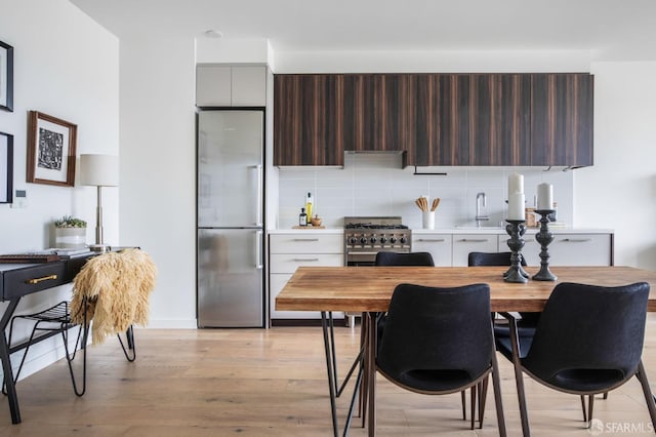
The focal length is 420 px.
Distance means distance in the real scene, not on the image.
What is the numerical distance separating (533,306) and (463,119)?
9.49 ft

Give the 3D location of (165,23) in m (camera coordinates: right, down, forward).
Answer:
(-1.40, -1.69, 3.66)

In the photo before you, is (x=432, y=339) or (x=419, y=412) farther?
(x=419, y=412)

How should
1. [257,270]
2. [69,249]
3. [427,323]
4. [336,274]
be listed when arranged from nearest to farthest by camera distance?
[427,323] < [336,274] < [69,249] < [257,270]

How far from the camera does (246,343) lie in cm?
354

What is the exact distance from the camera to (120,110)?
157 inches

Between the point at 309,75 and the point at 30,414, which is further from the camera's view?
the point at 309,75

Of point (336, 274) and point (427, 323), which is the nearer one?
point (427, 323)

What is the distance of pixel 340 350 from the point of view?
3309mm

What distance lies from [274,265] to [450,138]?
6.92ft

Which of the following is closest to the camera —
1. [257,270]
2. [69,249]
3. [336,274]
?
[336,274]

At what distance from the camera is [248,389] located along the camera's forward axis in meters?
2.61

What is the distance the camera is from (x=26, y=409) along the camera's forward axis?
2336 millimetres

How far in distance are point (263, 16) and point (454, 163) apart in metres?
2.21

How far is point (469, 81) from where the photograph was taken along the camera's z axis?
415cm

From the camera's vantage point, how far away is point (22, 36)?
9.08 ft

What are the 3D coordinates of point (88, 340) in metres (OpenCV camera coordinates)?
(-1.98, 1.00, 3.50)

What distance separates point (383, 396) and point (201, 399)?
3.50 feet

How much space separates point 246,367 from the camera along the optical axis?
2.97 m

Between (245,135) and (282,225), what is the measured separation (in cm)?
112

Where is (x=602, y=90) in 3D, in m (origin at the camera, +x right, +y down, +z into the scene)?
(2.96, -1.38, 4.57)

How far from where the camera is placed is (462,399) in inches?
88.1

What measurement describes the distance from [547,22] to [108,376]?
4.38 meters
